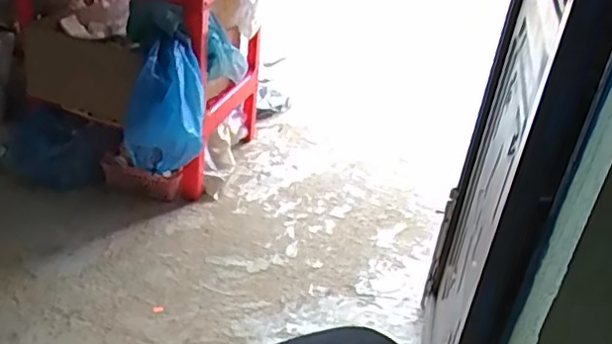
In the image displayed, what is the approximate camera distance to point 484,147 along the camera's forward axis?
3.567 ft

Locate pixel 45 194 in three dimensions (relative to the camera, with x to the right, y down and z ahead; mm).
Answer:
(-721, 62, 1738)

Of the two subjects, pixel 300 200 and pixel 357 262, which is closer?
pixel 357 262

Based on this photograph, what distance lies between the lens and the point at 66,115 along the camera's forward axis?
1682mm

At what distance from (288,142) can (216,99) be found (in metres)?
0.43

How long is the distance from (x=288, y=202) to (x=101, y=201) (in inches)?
19.61

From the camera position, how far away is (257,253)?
154.1 centimetres

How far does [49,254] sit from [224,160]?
0.54 m

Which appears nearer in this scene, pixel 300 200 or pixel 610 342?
pixel 610 342

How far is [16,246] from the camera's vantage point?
4.873ft

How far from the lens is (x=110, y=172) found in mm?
1662

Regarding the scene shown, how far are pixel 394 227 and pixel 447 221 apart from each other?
0.36 metres

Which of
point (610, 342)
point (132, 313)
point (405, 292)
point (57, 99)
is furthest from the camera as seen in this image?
point (57, 99)

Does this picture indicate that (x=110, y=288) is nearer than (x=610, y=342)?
No

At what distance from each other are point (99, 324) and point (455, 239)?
0.75 metres

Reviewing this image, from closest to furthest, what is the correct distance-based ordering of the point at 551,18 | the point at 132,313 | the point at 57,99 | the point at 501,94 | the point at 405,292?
the point at 551,18 → the point at 501,94 → the point at 132,313 → the point at 405,292 → the point at 57,99

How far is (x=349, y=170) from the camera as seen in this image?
188.8 cm

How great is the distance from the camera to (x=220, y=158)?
1.79 metres

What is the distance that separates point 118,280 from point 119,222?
24.3 centimetres

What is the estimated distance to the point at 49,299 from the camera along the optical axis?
134.6cm

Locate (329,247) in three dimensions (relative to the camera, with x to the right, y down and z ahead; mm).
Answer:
(59, 191, 1585)

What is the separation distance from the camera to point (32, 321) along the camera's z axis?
1292 mm

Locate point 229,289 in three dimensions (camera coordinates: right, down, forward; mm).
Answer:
(-173, 265, 1422)
